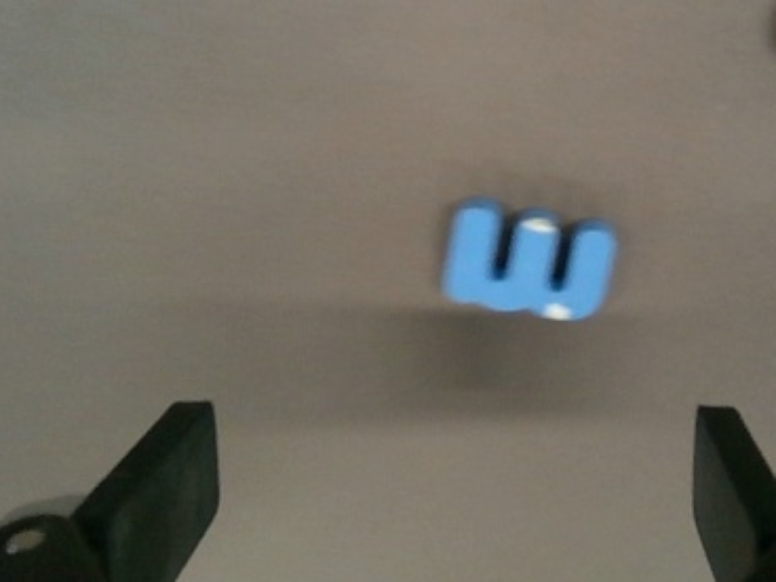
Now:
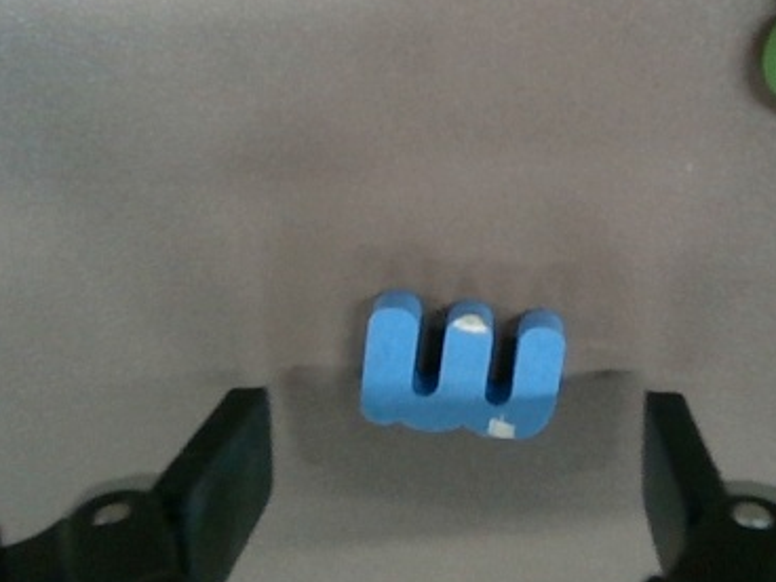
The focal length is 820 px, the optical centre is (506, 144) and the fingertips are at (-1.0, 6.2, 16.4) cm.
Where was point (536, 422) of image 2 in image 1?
[587, 307]
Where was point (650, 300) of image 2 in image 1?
[684, 215]
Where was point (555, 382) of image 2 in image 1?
[604, 277]
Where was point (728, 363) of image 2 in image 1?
[749, 270]
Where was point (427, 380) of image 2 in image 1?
[498, 269]
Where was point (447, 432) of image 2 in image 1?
[513, 312]
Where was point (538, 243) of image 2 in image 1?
[594, 164]
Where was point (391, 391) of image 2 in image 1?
[467, 276]
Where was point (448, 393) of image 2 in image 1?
[516, 280]
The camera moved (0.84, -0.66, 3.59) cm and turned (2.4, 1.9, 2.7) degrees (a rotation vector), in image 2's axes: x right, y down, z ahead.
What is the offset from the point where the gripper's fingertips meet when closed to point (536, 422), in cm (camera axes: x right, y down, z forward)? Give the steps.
Match in image 1: (587, 307)
Lens distortion: small
With the camera's turn undone = (587, 307) rotated by (-2.4, -1.9, -2.7) degrees = (569, 339)
Shift in y = 339 − 422 = -83 px
Pixels from centre = 339 − 144 = 195 px
Depth = (focal length × move down − pixels from centre × move ahead) ÷ shift = (820 × (-0.66) − 195 × 3.59) ÷ (-83) = (-541.2 − 700.05) ÷ (-83) = -1241.25 ÷ (-83) = 15.0 cm
Right of the camera = (x − centre x) × depth ÷ focal length = (536 − 506) × 15.0 ÷ 820 = 0.5 cm
Down from the camera = (y − centre y) × depth ÷ focal length = (422 − 144) × 15.0 ÷ 820 = 5.1 cm
Offset = (right, down, depth) − fingertips = (0.5, 5.1, 15.0) − (-1.0, 6.2, 16.4) = (1.5, -1.1, -1.4) cm
Is that point where the fingertips would close? maybe
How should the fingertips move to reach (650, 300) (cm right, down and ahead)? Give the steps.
Match in image 1: (684, 215)
Lens distortion: small
With the camera's turn undone = (684, 215) rotated by (-2.4, -1.9, -2.7) degrees = (660, 241)
Shift in y = 241 − 300 = -59 px
Pixels from centre = 241 − 144 = 97 px
Depth = (focal length × move down − pixels from centre × move ahead) ÷ shift = (820 × (-0.66) − 97 × 3.59) ÷ (-59) = (-541.2 − 348.23) ÷ (-59) = -889.43 ÷ (-59) = 15.1 cm
Right of the camera = (x − centre x) × depth ÷ focal length = (650 − 506) × 15.1 ÷ 820 = 2.7 cm
Down from the camera = (y − centre y) × depth ÷ focal length = (300 − 144) × 15.1 ÷ 820 = 2.9 cm
Offset = (right, down, depth) − fingertips = (2.7, 2.9, 15.1) − (-1.0, 6.2, 16.4) = (3.7, -3.3, -1.3) cm
Is that point where the fingertips would close? no
